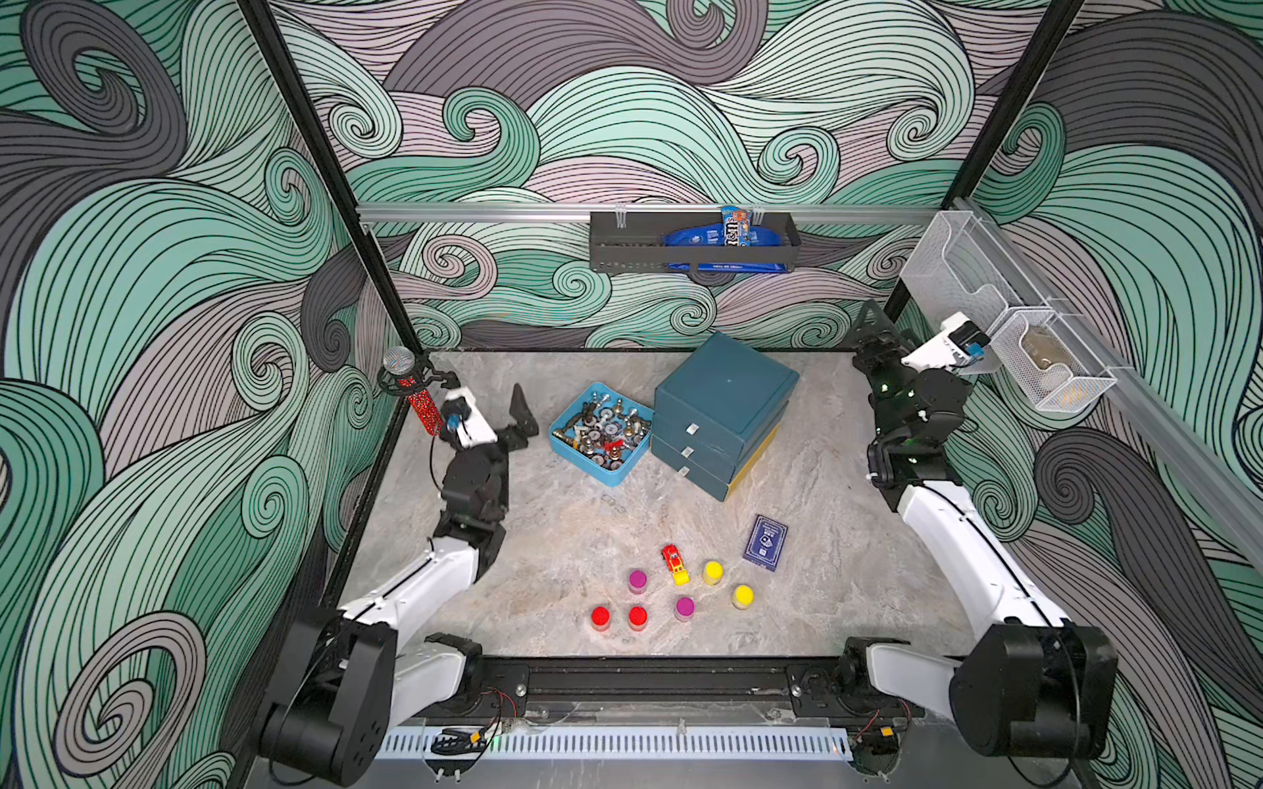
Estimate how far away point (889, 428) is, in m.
0.61
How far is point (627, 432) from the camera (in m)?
1.06
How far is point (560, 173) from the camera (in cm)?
93.5
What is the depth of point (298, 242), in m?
0.84
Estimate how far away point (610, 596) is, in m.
0.85
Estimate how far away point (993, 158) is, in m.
0.87
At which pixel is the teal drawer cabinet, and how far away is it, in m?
(718, 415), 0.821 m
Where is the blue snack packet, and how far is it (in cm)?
(702, 233), 94.3 cm
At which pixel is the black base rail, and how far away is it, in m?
(494, 688), 0.736 m
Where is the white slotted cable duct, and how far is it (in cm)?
(829, 745), 70.6 cm
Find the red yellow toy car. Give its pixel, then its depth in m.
(671, 555), 0.867 m
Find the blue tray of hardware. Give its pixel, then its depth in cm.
(604, 432), 106.4 cm
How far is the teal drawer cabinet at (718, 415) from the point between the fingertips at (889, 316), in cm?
30.2
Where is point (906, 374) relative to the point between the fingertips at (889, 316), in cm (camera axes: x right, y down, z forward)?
-2.1, 9.0, -7.9
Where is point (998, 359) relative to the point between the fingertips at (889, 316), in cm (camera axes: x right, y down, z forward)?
17.1, 6.5, 0.8
